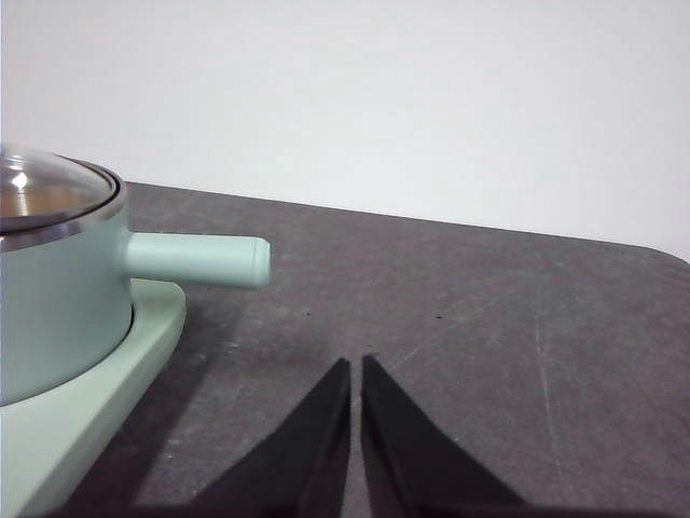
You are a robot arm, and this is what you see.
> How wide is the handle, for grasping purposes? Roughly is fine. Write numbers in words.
one inch
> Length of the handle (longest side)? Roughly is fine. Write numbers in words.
three inches
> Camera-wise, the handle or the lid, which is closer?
the handle
